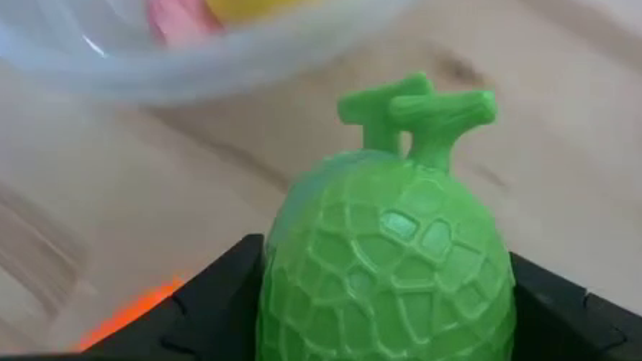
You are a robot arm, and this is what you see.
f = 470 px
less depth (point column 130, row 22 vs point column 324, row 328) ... Point column 324, row 328.
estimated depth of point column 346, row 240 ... 7.4 centimetres.
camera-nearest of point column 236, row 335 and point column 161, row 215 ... Point column 236, row 335.
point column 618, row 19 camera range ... 17.4 centimetres.
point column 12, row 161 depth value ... 18.7 centimetres.
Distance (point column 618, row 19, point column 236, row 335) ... 18.4 centimetres.
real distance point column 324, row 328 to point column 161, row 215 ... 12.8 centimetres.
